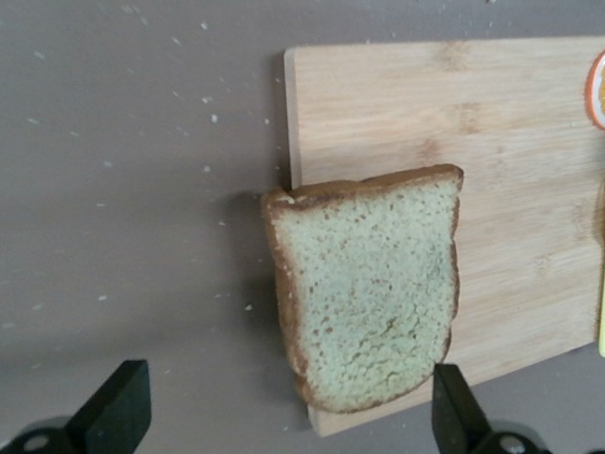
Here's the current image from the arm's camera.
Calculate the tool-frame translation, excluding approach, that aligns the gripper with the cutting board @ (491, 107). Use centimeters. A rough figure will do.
Right by 11 cm; up by 10 cm

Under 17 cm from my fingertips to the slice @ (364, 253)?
Yes

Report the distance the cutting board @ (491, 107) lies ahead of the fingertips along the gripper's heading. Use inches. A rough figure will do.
6 in

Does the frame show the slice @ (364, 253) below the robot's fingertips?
No

